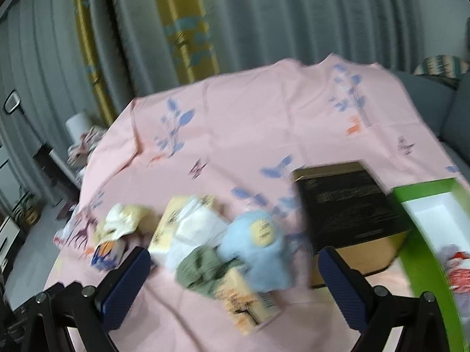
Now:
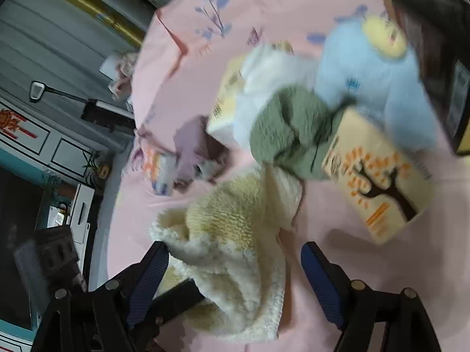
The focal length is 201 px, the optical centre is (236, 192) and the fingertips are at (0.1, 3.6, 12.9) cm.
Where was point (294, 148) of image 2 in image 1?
[200, 281]
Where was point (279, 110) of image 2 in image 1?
[194, 261]
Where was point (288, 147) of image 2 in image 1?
[196, 280]
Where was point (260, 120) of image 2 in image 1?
[183, 263]
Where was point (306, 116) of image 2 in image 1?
[209, 266]
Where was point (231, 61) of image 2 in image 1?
[173, 199]
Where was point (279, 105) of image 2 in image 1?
[195, 258]
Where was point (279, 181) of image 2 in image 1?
[189, 296]
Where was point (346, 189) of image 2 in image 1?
[225, 307]
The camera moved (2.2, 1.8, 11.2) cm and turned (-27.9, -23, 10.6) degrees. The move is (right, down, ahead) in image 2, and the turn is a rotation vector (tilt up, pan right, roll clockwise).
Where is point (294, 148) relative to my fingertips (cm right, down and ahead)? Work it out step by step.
Match in image 1: (200, 281)
Lens distortion: too large to triangulate
Depth by eye ≈ 13.9 cm
Right of the camera ≈ 4.2 cm
Down from the camera ≈ -3.1 cm
Offset = (right, down, depth) - fingertips = (4.2, -3.1, 13.9) - (0.1, 3.6, 12.9) = (4.1, -6.7, 1.0) cm
Between the fingers? no
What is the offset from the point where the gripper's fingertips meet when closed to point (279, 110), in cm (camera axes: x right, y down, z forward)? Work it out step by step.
Match in image 1: (194, 261)
Lens distortion: too large to triangulate
Depth by eye ≈ 12.0 cm
Right of the camera ≈ 2.8 cm
Down from the camera ≈ -5.2 cm
Offset = (right, down, depth) - fingertips = (2.8, -5.2, 12.0) - (0.1, 3.6, 12.9) = (2.7, -8.8, -0.9) cm
Between the fingers? no
